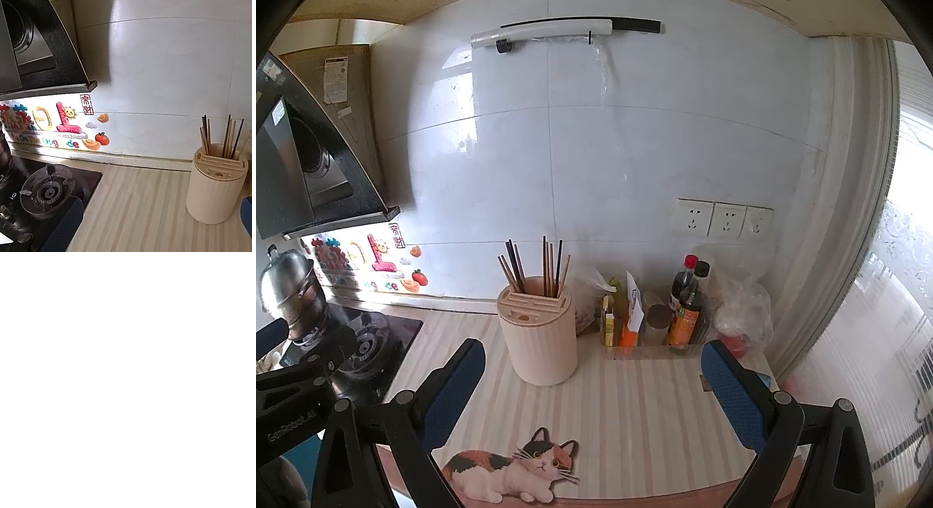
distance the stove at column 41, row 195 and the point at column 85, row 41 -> 52.7cm
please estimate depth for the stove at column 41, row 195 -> 61.0cm
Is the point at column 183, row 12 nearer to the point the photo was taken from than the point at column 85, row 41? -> yes
